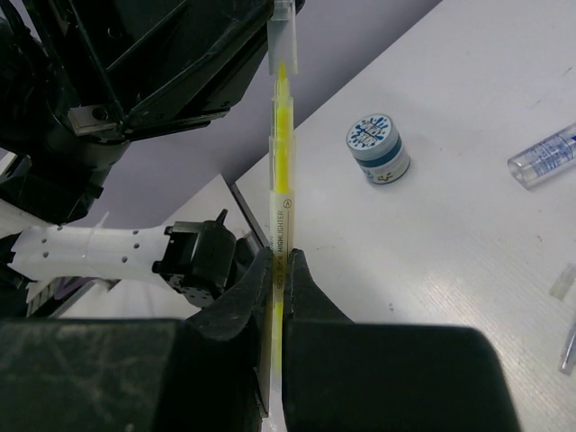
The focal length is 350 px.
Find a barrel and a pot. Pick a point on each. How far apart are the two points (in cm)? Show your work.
Barrel: pixel (281, 162), depth: about 12.8 cm
Pot: pixel (378, 148), depth: about 42.9 cm
Offset across the image: about 12.1 cm
Depth offset = 42.9 - 12.8 = 30.1 cm
Straight-line distance = sqrt(offset across the image^2 + depth offset^2) = sqrt(12.1^2 + 30.1^2) = 32.4 cm
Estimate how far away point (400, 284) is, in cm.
39.0
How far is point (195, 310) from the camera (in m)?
0.535
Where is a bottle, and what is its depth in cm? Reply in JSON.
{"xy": [549, 155], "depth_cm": 35.1}
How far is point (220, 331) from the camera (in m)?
0.069
